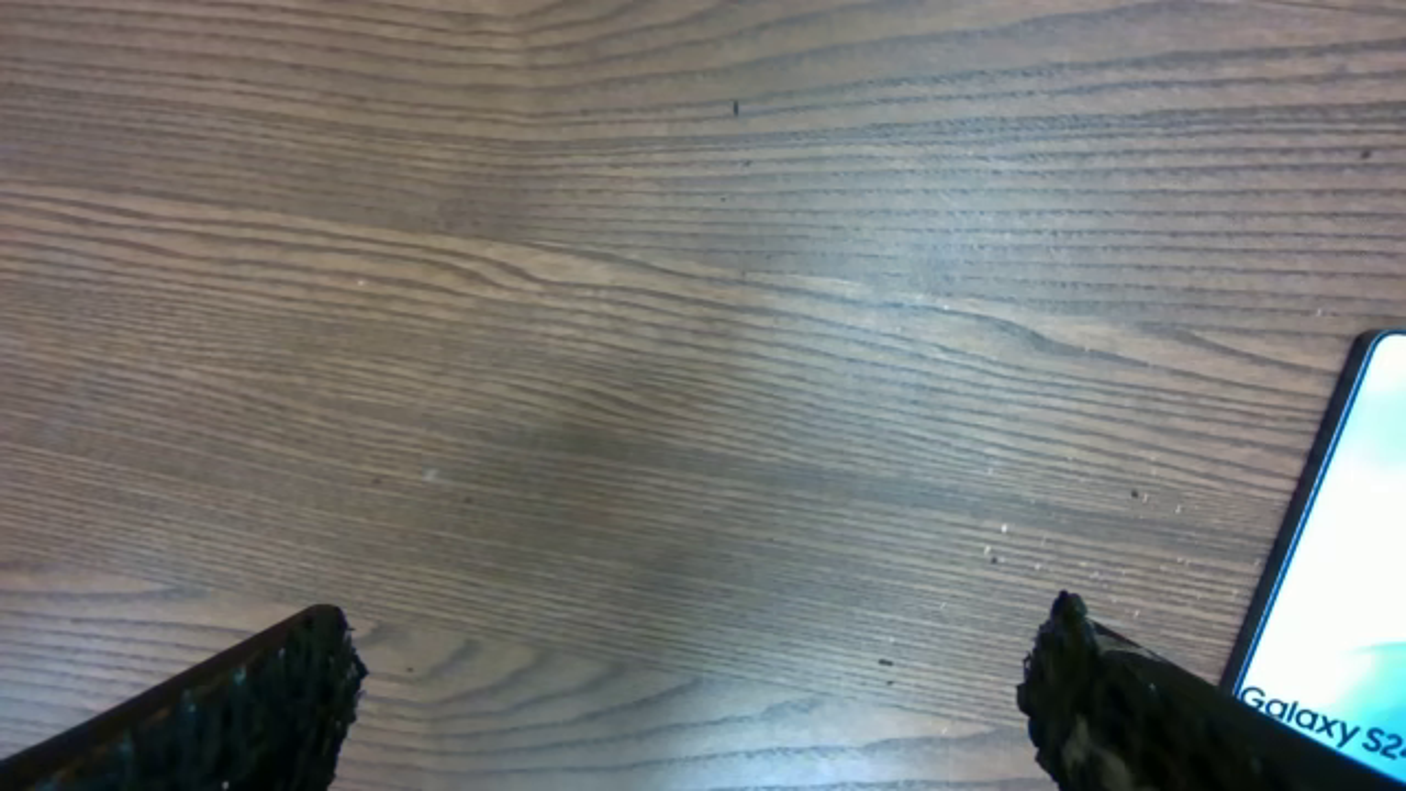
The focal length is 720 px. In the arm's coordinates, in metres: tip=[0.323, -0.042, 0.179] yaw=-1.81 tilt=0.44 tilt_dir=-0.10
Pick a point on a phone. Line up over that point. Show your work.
Phone: at (1314, 669)
Where the gripper would land: (732, 472)
Offset right in the picture ≈ 0.216 m
Offset up in the picture ≈ -0.069 m
Picture right, in the arm's axes = (cos(yaw), sin(yaw)) = (cos(-1.81), sin(-1.81)) = (-0.237, -0.972)
Picture up, in the arm's axes = (-sin(yaw), cos(yaw)) = (0.972, -0.237)
Move = offset right · picture right + offset up · picture up = 0.216 · (-0.237, -0.972) + (-0.069) · (0.972, -0.237) = (-0.118, -0.194) m
Target = tip + move = (0.323, -0.042) + (-0.118, -0.194) = (0.205, -0.236) m
Length of the move = √((-0.118)² + (-0.194)²) = 0.227 m
Lined up to begin with (within 0.02 m)? 0.227 ≥ 0.02, so no
